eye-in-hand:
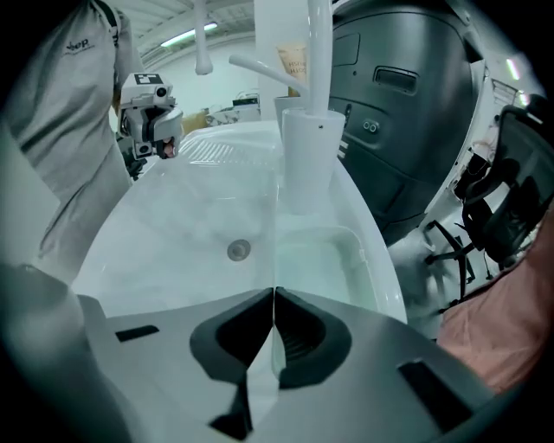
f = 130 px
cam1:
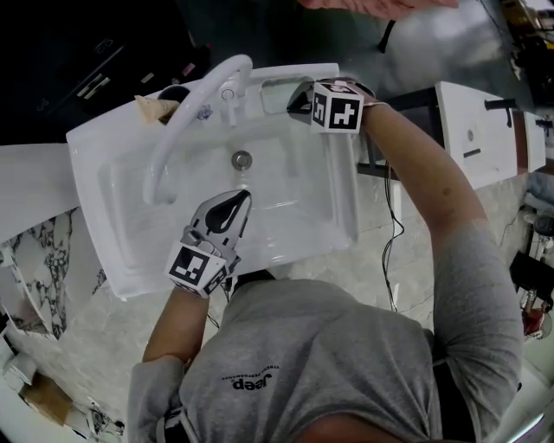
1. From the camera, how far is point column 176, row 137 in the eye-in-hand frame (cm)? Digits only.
15.3
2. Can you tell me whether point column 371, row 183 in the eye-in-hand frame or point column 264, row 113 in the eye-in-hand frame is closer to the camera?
point column 371, row 183 in the eye-in-hand frame
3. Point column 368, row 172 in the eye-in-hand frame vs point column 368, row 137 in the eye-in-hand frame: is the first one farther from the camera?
Yes.
